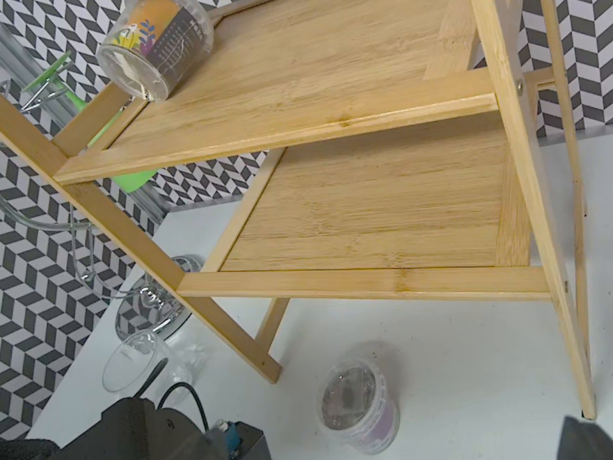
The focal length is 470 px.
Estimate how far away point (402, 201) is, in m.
0.372
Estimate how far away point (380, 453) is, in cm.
41.3
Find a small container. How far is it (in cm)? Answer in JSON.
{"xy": [156, 39], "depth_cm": 35.3}
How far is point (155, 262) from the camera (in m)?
0.407
